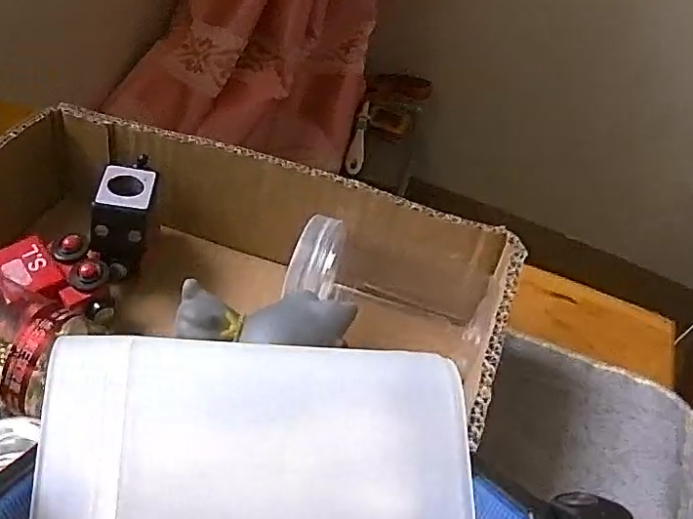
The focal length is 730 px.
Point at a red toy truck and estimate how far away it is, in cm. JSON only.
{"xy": [51, 270], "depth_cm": 32.2}
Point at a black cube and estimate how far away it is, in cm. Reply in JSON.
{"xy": [126, 207], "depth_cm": 32.5}
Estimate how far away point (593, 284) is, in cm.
116.3
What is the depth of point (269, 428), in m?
0.122
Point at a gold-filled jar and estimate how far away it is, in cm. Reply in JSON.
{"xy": [7, 343], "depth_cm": 29.5}
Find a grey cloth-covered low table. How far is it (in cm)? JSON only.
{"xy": [588, 431], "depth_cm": 33.2}
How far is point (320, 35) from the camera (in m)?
0.890
